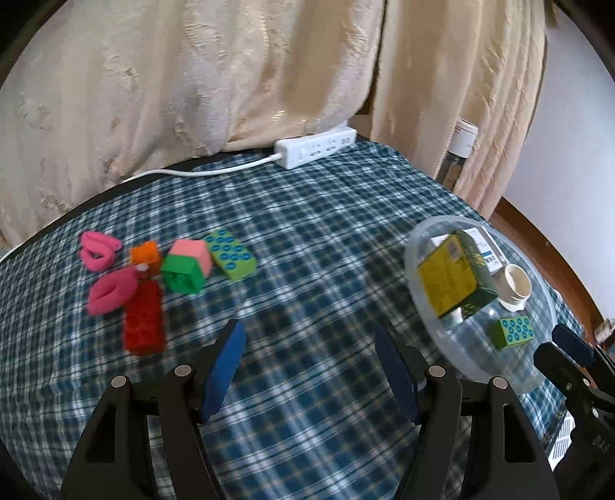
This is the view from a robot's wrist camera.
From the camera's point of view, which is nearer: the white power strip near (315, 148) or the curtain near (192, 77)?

The curtain.

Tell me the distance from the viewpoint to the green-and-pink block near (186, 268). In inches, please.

7.0 in.

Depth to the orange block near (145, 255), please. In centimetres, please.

19.5 cm.

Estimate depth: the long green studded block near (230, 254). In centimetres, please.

21.2 cm.

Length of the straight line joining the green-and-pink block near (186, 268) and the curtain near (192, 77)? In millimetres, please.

250 mm.

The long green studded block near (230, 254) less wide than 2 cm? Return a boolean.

False

